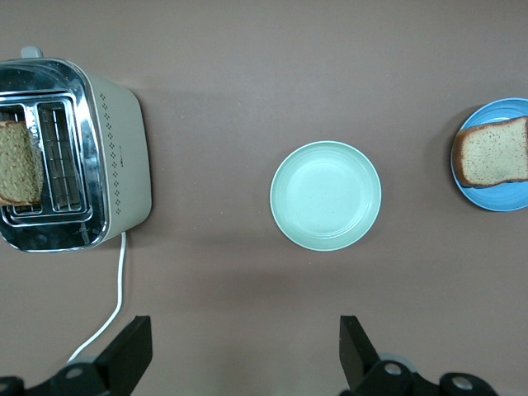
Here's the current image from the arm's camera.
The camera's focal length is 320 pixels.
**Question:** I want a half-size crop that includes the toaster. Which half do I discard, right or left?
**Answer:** Right

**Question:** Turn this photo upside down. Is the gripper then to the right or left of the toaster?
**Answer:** Left

